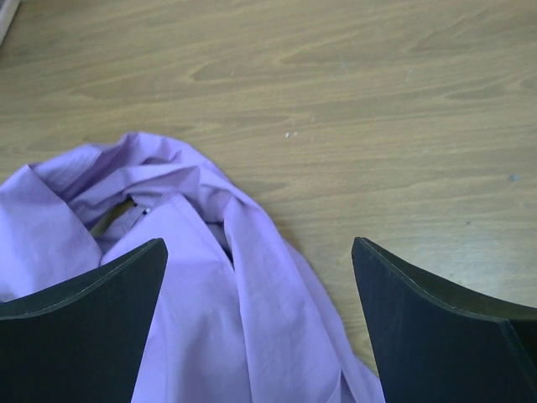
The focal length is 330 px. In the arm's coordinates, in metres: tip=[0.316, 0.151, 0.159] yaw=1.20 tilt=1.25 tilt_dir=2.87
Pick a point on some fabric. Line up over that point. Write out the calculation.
Fabric: at (247, 327)
Where the gripper would land: (308, 280)
Error right in the image ≈ -0.035 m
Error up in the image ≈ -0.034 m
Image right, in the arm's axes = (cos(yaw), sin(yaw)) = (cos(1.20), sin(1.20)) = (0.362, 0.932)
Image up, in the arm's axes = (-sin(yaw), cos(yaw)) = (-0.932, 0.362)
Move = error right * image right + error up * image up = -0.035 * (0.362, 0.932) + (-0.034) * (-0.932, 0.362) = (0.019, -0.045) m
New position = tip + move = (0.316, 0.151) + (0.019, -0.045) = (0.335, 0.106) m
Length of the move = sqrt(0.019^2 + (-0.045)^2) = 0.049 m
Lined up already (within 0.02 m)? 0.049 >= 0.02, so no
